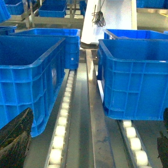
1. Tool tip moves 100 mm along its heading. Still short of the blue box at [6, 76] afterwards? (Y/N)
Y
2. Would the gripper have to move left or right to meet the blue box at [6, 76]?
Left
